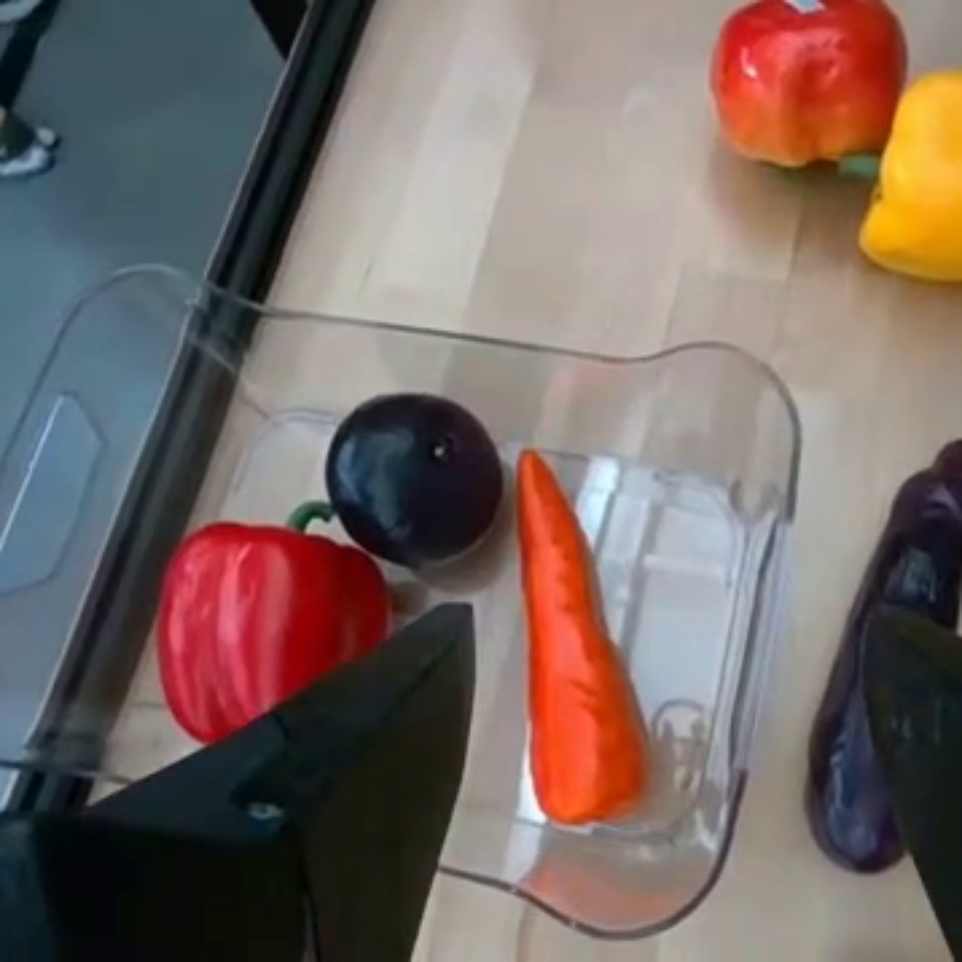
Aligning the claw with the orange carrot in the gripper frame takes 0.021 m to the left and 0.107 m down.
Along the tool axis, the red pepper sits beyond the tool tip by 0.165 m.
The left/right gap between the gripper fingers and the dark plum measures 0.078 m to the left.
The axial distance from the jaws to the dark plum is 0.201 m.
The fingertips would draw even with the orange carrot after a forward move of 0.180 m.
